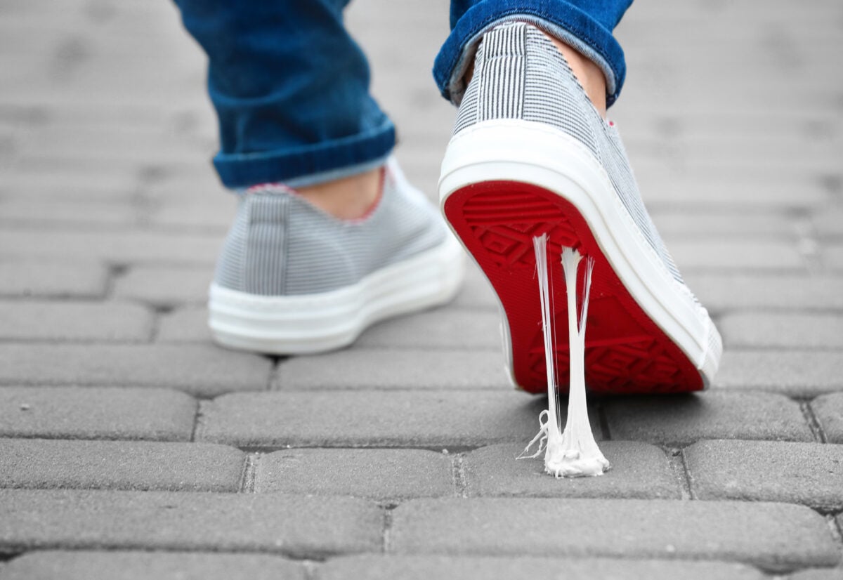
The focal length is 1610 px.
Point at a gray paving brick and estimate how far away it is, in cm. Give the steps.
Pixel: (371, 417)
Edge pixels: (199, 424), (594, 420)
Size in the image = sqrt((594 - 199)^2 + (424 - 420)^2) = 395 px
Real size ≈ 21.8 cm
Depth = focal length * real size / size in the image = 1610 * 21.8 / 395 = 88.9 cm
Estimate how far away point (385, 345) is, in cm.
101.4
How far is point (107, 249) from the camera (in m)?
1.168
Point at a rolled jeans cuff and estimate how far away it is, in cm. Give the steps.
Pixel: (308, 161)
Edge pixels: (220, 176), (393, 146)
Size in the image = sqrt((393 - 220)^2 + (176 - 146)^2) = 176 px
Real size ≈ 10.9 cm
Depth = focal length * real size / size in the image = 1610 * 10.9 / 176 = 99.7 cm
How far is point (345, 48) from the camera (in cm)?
98.4
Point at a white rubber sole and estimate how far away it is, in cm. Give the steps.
Pixel: (596, 208)
Edge pixels: (475, 125), (720, 347)
Size in the image = sqrt((720 - 475)^2 + (347 - 125)^2) = 331 px
Real size ≈ 15.8 cm
Depth = focal length * real size / size in the image = 1610 * 15.8 / 331 = 76.9 cm
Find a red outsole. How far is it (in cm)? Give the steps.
Pixel: (518, 290)
Edge pixels: (462, 189), (657, 391)
Size in the image = sqrt((657 - 462)^2 + (391 - 189)^2) = 281 px
Real size ≈ 14.3 cm
Depth = focal length * real size / size in the image = 1610 * 14.3 / 281 = 81.9 cm
